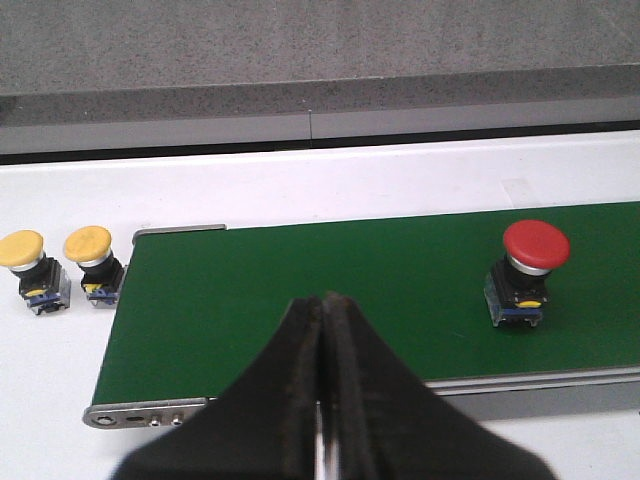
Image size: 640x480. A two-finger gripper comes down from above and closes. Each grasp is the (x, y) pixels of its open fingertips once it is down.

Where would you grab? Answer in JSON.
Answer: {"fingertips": [[478, 257], [572, 293]]}

